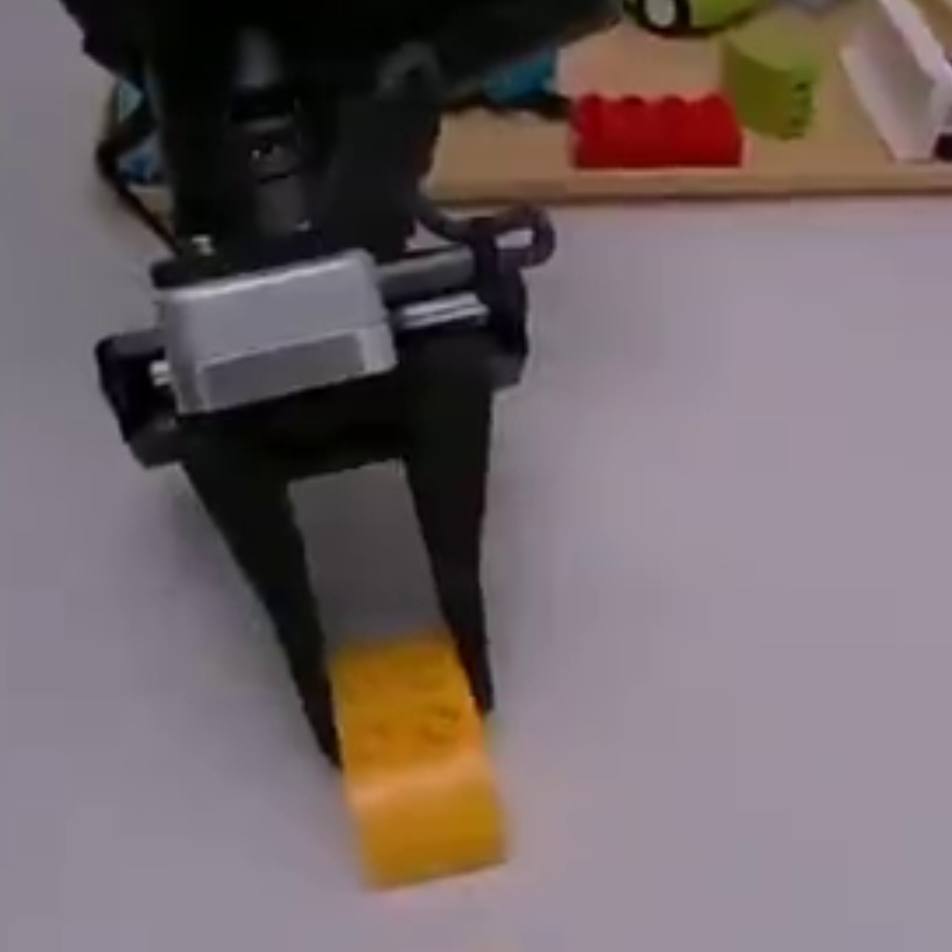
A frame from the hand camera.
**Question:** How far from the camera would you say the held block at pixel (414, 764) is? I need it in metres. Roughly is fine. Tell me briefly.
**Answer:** The camera sees the held block at pixel (414, 764) at a depth of 0.30 m.

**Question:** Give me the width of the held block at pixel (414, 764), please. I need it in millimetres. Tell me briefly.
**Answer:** The width across the held block at pixel (414, 764) works out to 33 mm.

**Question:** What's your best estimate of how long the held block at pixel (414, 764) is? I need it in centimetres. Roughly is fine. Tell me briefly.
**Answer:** The longest measurement of the held block at pixel (414, 764) is around 5 cm.

